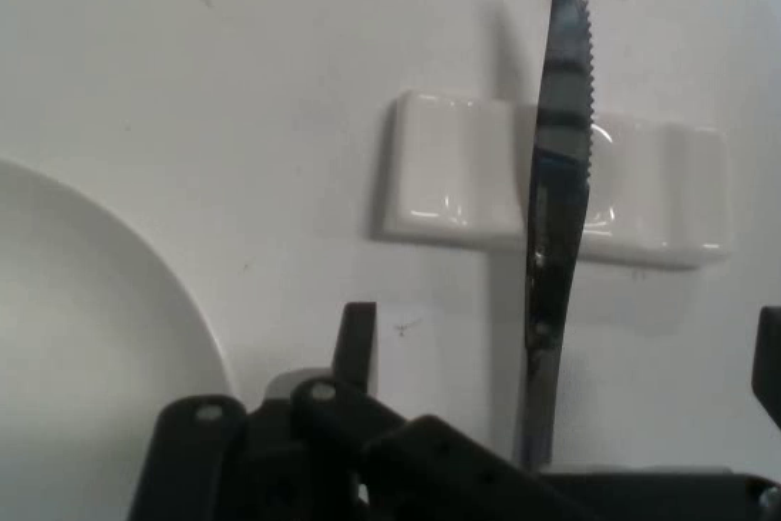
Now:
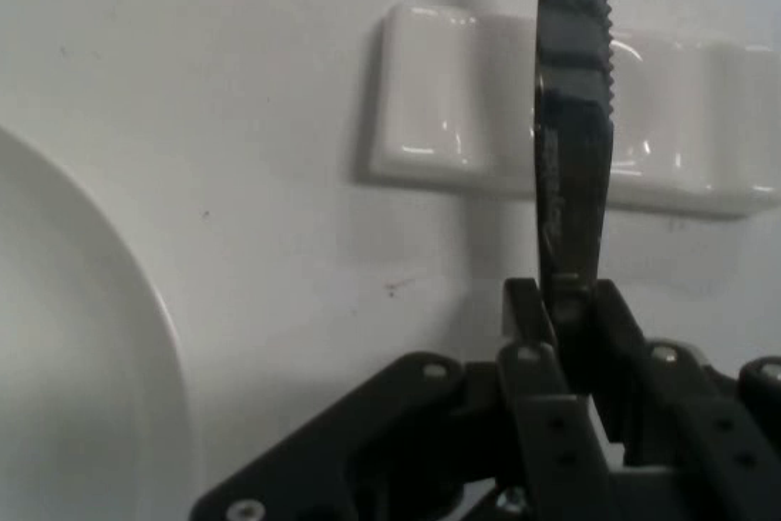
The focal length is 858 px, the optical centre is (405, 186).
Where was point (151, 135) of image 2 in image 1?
[200, 200]
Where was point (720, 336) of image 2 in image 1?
[676, 369]
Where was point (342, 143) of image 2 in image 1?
[360, 206]
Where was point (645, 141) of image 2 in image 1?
[610, 208]
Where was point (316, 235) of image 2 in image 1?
[339, 284]
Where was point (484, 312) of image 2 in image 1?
[480, 349]
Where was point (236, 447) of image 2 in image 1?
hidden
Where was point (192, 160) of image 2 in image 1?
[235, 221]
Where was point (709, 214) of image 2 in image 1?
[666, 266]
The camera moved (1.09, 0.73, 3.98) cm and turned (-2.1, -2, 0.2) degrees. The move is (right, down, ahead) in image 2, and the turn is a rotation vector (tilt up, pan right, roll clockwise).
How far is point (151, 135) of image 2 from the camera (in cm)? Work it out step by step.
Match in image 1: (200, 200)
Lens distortion: small
Without the rotation = (200, 200) rotated by (2.1, 2, -0.2) degrees = (231, 169)
Shift in x = 231 − 151 = 80 px
Pixels from centre = 231 − 405 = -174 px
Depth = (focal length × move right − pixels from centre × move ahead) ÷ shift = (858 × 1.09 − (-174) × 3.98) ÷ 80 = (935.22 − (-692.52)) ÷ 80 = 1627.74 ÷ 80 = 20.3 cm
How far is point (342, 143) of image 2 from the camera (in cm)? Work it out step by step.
Match in image 1: (360, 206)
Lens distortion: small
Without the rotation = (360, 206) rotated by (2.1, 2, -0.2) degrees = (390, 175)
Shift in x = 390 − 342 = 48 px
Pixels from centre = 390 − 405 = -15 px
Depth = (focal length × move right − pixels from centre × move ahead) ÷ shift = (858 × 1.09 − (-15) × 3.98) ÷ 48 = (935.22 − (-59.7)) ÷ 48 = 994.92 ÷ 48 = 20.7 cm
